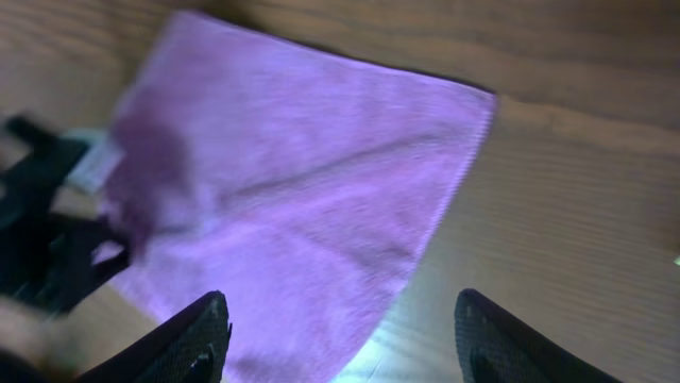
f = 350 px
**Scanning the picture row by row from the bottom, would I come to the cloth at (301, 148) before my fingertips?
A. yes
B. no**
B

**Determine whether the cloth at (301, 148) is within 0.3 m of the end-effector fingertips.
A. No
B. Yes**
B

